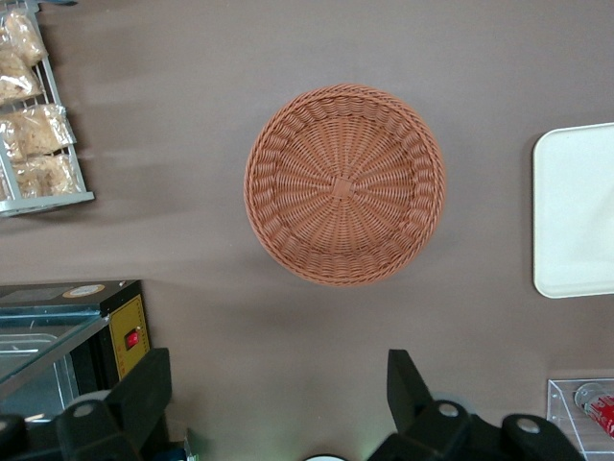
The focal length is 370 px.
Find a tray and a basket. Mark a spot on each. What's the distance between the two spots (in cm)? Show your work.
Tray: at (576, 212), depth ≈ 57.6 cm
Basket: at (344, 183), depth ≈ 58.0 cm
Difference across the image ≈ 36.3 cm
Depth difference = 58.0 − 57.6 = 0.4 cm
Total distance = √(difference across the image² + depth difference²) = √(36.3² + 0.4²) = 36.3 cm
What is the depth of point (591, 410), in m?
0.602
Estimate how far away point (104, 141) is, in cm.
61.3
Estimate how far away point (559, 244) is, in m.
0.587
